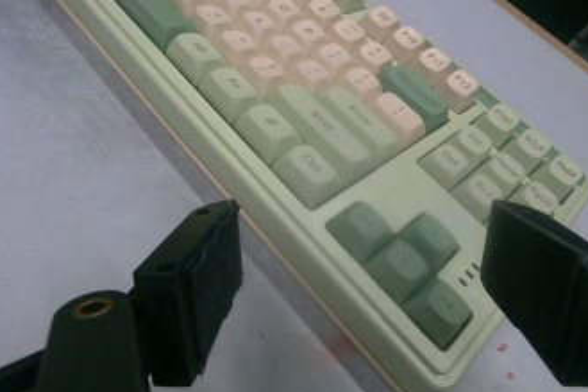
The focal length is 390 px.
(1) Could you tell me the width of the Ctrl key seen at [302, 167]?
Solution: About 2.2 cm, judging by the image.
